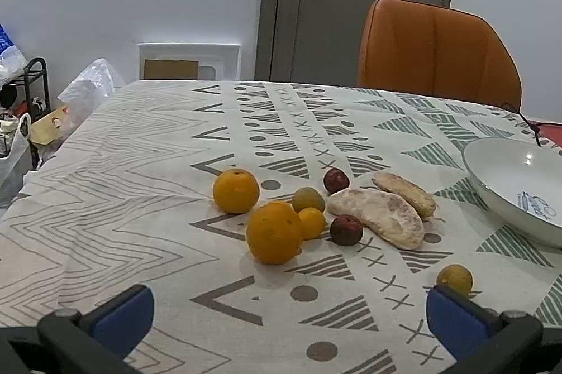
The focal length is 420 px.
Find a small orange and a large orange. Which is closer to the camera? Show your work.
Small orange: at (235, 188), depth: about 32.8 cm
Large orange: at (272, 226), depth: about 27.8 cm
Depths: 27.8 < 32.8
Answer: large orange
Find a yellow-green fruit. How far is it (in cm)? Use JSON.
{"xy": [306, 196], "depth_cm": 33.8}
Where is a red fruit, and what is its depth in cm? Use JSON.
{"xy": [334, 181], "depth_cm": 37.5}
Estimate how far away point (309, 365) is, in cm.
21.9
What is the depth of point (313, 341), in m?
0.235
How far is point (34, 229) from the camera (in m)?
0.281
